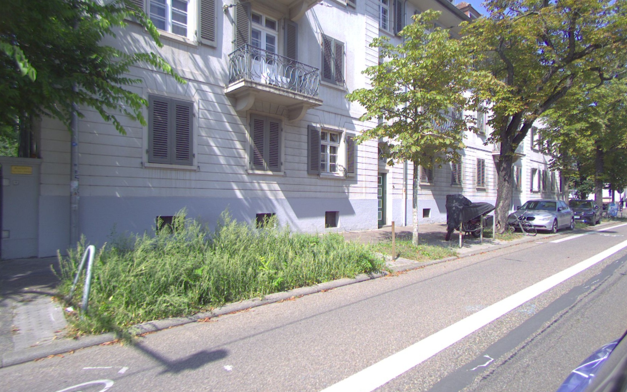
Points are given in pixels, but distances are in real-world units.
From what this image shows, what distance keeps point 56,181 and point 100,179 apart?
854mm

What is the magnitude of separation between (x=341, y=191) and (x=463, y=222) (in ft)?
14.9

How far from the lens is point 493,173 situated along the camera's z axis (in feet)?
78.1

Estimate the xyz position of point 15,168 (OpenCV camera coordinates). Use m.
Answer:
(-6.15, -0.54, 7.04)

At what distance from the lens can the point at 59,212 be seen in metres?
7.46

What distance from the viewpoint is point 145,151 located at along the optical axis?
8693 millimetres

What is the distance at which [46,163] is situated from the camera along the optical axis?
7.33m

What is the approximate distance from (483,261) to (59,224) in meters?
9.59

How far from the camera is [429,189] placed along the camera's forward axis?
18310 mm

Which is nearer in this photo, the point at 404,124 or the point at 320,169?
the point at 404,124

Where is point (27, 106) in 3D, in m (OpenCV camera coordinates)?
(-5.11, -1.55, 6.11)

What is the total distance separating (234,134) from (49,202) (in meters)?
4.88

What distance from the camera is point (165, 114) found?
29.9ft

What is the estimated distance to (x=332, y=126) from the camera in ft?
43.1

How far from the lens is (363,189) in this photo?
566 inches

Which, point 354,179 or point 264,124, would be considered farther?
point 354,179

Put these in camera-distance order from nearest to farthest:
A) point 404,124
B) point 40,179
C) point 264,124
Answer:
1. point 40,179
2. point 404,124
3. point 264,124

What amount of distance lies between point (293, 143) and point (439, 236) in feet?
19.7

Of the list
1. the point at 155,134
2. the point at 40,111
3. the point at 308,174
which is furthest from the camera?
the point at 308,174

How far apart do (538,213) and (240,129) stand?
13.3 metres

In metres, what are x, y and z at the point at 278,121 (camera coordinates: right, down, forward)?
(-1.16, -2.36, 11.47)

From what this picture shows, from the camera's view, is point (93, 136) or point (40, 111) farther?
point (93, 136)

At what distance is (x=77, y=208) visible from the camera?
744 cm
